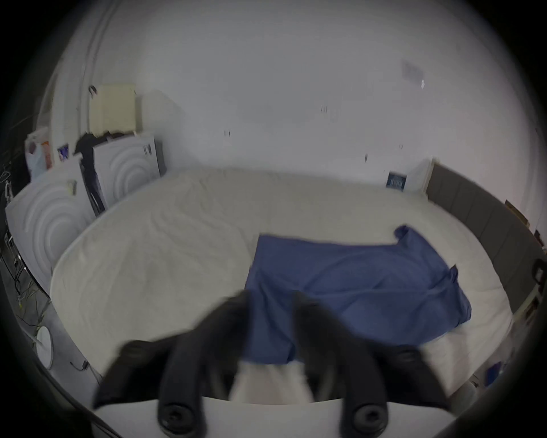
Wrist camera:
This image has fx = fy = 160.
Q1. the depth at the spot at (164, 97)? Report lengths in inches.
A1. Somewhere near 34.0 inches.

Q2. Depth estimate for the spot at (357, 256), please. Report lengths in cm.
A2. 40.0 centimetres or so.

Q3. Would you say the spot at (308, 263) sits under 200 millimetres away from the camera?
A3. no

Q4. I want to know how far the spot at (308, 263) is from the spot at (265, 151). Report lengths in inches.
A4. About 35.2 inches, straight-line.

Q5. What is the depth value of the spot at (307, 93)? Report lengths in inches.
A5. Estimated at 31.8 inches.

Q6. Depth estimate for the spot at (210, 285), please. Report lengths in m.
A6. 0.311 metres, roughly.

